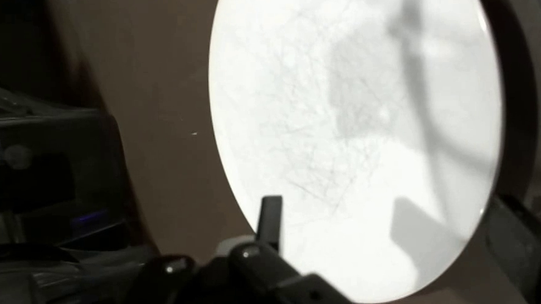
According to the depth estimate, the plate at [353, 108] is 23.1 cm from the camera.
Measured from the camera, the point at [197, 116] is 38.6 cm away.
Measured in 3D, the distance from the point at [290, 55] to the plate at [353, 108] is 5.5 cm.
